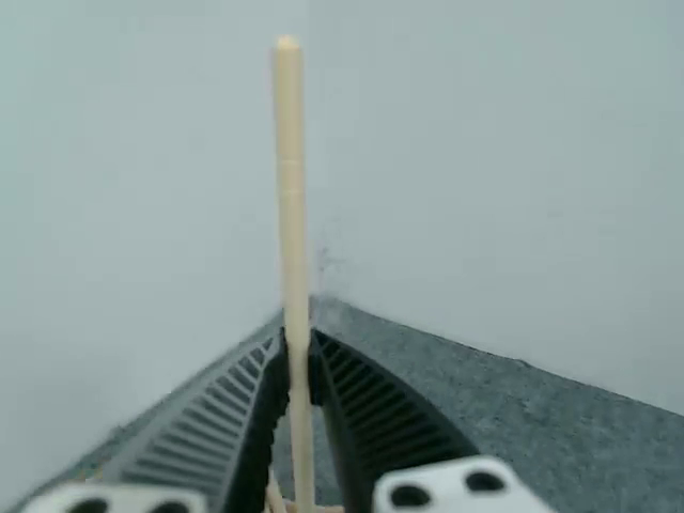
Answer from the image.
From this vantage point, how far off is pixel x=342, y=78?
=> Looks like 63.1 cm.
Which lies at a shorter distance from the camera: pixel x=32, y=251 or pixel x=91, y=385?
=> Pixel x=32, y=251 is nearer.
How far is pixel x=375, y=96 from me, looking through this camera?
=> Its depth is about 61.8 cm.
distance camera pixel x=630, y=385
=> I'd estimate 59.1 cm.
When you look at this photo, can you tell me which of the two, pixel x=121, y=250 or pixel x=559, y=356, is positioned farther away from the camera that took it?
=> I'd go with pixel x=559, y=356.
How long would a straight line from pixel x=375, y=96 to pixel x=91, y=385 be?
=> Around 45.7 cm, point to point.
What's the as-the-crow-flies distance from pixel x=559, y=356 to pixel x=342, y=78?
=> Just about 45.6 cm.
